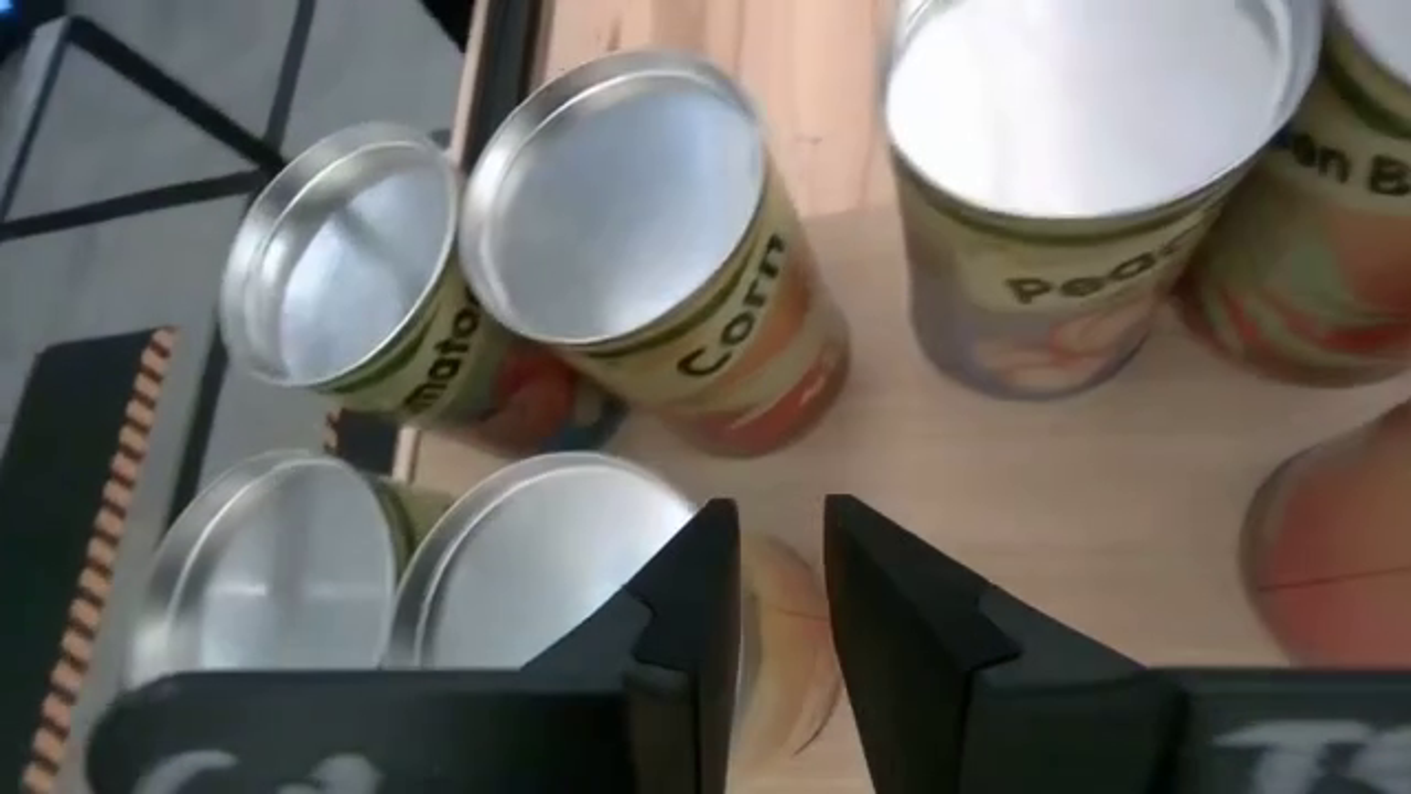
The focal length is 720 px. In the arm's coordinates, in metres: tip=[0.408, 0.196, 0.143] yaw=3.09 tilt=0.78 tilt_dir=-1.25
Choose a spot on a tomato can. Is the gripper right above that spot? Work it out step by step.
Tomato can: at (356, 323)
Going straight down, the gripper lands at: (781, 531)
Offset right in the image ≈ -0.095 m
Offset up in the image ≈ 0.052 m
Image right, in the arm's axes = (cos(yaw), sin(yaw)) = (cos(3.09), sin(3.09)) = (-0.999, 0.052)
Image up, in the arm's axes = (-sin(yaw), cos(yaw)) = (-0.052, -0.999)
Move = offset right × image right + offset up × image up = -0.095 × (-0.999, 0.052) + 0.052 × (-0.052, -0.999) = (0.092, -0.057) m
Target = tip + move = (0.408, 0.196) + (0.092, -0.057) = (0.500, 0.139) m
Length of the move = √(0.092² + (-0.057)²) = 0.108 m
Lined up (within 0.02 m)? 0.108 ≥ 0.02, so no
